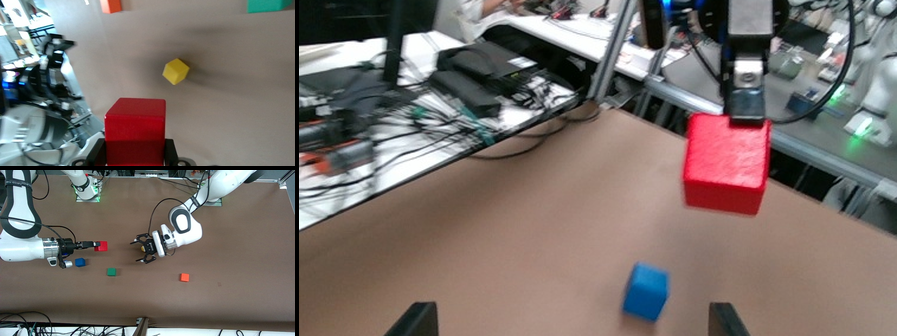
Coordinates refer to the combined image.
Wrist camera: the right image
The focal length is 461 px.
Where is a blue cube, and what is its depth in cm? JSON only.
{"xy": [646, 291], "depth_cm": 59.8}
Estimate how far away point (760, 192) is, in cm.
30.5
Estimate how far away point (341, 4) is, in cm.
82.4
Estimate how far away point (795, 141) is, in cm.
181.9
